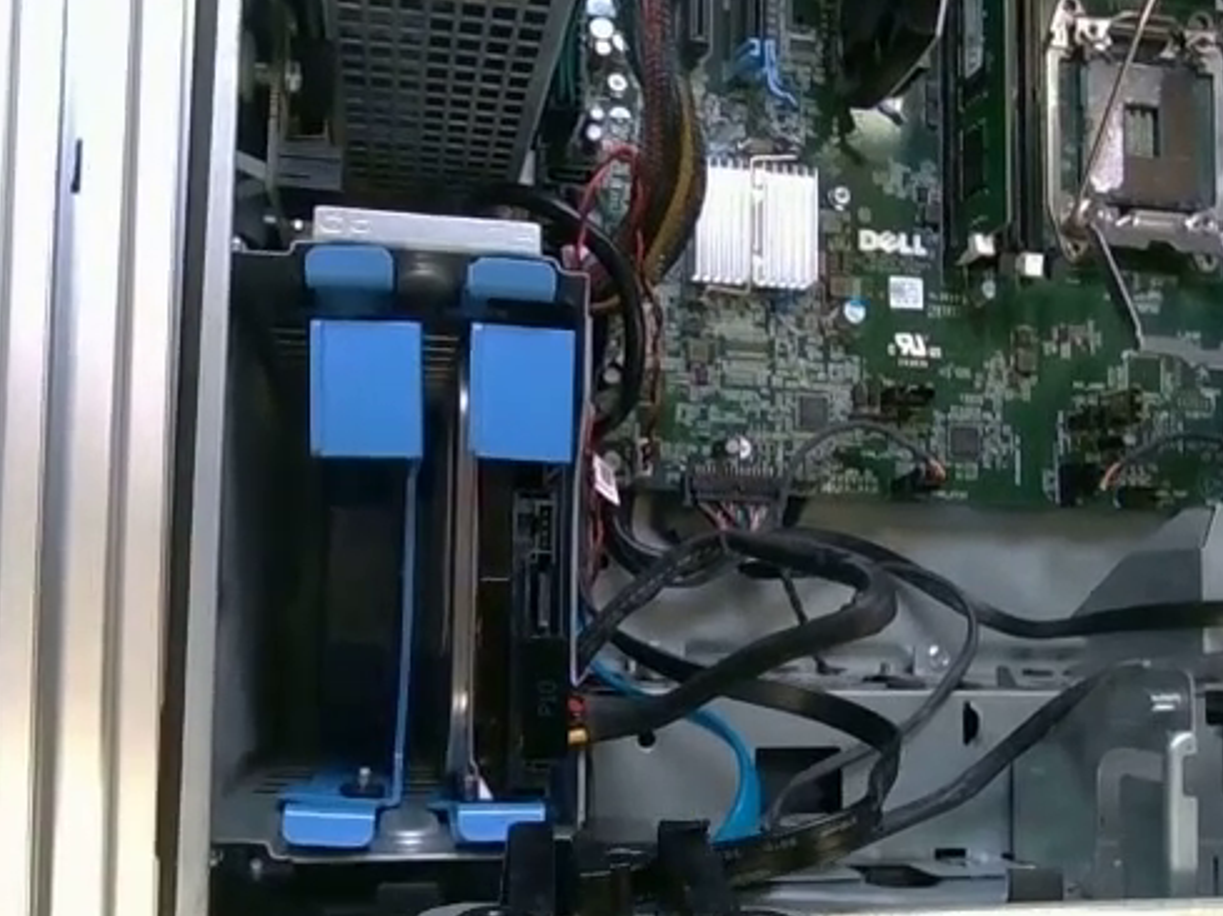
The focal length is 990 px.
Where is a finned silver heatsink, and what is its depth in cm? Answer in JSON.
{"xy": [761, 201], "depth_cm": 34.0}
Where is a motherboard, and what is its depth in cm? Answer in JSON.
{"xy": [921, 276], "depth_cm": 35.4}
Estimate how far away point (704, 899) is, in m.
0.124
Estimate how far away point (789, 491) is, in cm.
33.9
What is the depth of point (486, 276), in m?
0.188
